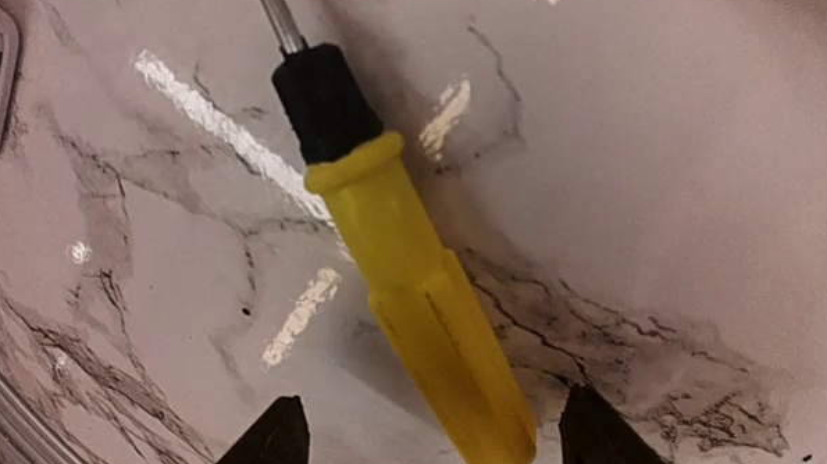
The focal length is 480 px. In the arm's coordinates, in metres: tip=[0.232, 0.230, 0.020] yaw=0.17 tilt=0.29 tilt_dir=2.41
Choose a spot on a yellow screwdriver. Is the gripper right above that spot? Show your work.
Yellow screwdriver: pixel (430, 318)
Going straight down, the gripper lands at: (436, 415)
Gap right in the picture ≈ 0.000 m
Gap up in the picture ≈ 0.029 m
Picture right, in the arm's axes = (cos(yaw), sin(yaw)) = (cos(0.17), sin(0.17)) = (0.986, 0.169)
Picture up, in the arm's axes = (-sin(yaw), cos(yaw)) = (-0.169, 0.986)
Move = gap right · picture right + gap up · picture up = 0.000 · (0.986, 0.169) + 0.029 · (-0.169, 0.986) = (-0.005, 0.029) m
New position = tip + move = (0.232, 0.230) + (-0.005, 0.029) = (0.227, 0.259) m
Distance to move = √((-0.005)² + 0.029²) = 0.029 m
Lined up (within 0.02 m)? 0.029 ≥ 0.02, so no
